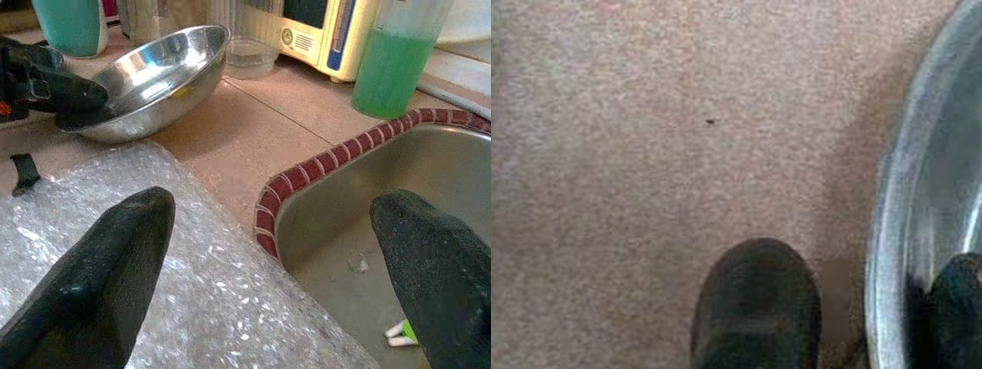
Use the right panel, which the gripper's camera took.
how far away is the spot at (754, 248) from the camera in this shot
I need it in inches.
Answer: Approx. 3.9 inches
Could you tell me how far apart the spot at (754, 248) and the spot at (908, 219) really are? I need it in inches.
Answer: Approx. 0.9 inches
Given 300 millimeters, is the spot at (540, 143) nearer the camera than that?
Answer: Yes
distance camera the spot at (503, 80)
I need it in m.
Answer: Approx. 0.120 meters
